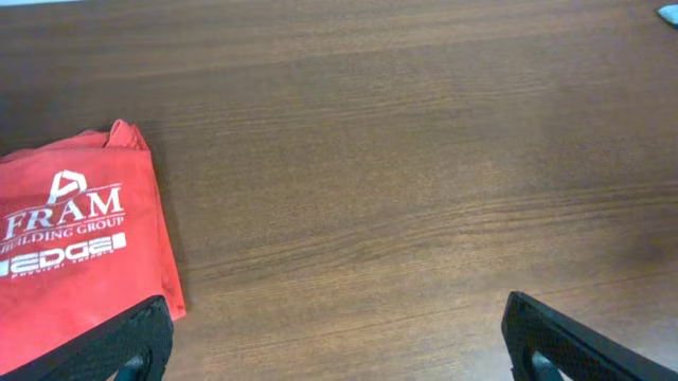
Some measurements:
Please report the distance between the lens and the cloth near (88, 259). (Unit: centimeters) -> ~31.1 cm
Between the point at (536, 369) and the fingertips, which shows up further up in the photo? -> The fingertips
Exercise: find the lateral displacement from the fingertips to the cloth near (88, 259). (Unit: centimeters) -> Left by 22.9 cm
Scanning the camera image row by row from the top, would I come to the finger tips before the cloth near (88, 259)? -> No
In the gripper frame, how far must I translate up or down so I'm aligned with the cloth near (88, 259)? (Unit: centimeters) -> Down by 12.1 cm
